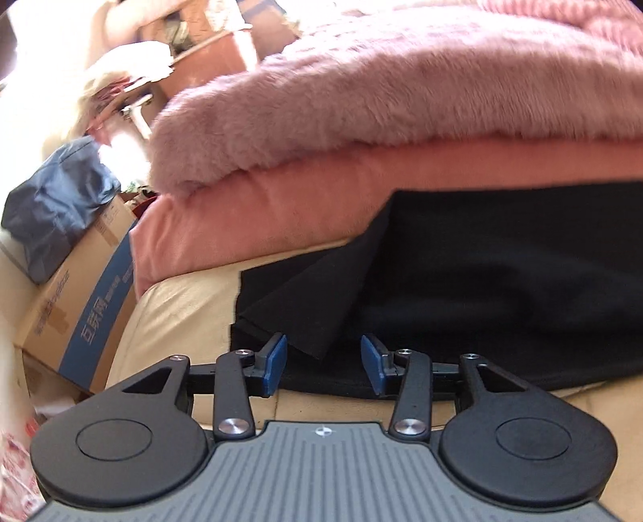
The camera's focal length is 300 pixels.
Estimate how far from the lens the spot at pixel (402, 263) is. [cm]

21.5 cm, roughly.

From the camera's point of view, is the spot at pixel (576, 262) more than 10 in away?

no

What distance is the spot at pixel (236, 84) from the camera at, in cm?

25.9 cm or so.

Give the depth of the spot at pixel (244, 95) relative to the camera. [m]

About 0.257 m from the camera.

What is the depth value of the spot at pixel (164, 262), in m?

It's roughly 0.350 m from the lens.

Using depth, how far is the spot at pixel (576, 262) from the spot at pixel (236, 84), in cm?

approx 34.9 cm

